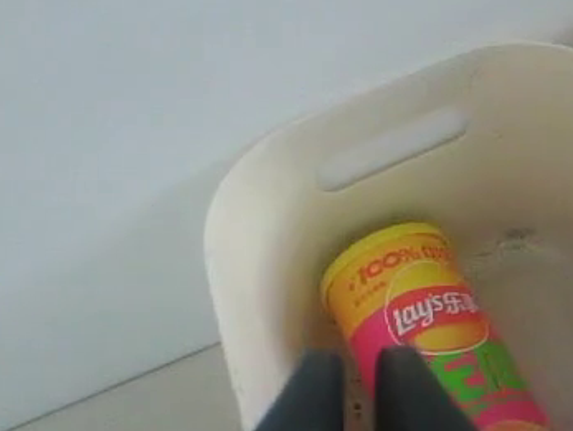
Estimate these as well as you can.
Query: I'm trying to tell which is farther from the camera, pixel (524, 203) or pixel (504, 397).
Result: pixel (524, 203)
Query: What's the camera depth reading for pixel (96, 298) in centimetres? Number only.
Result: 40.2
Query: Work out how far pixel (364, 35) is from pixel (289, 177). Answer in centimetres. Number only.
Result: 7.3
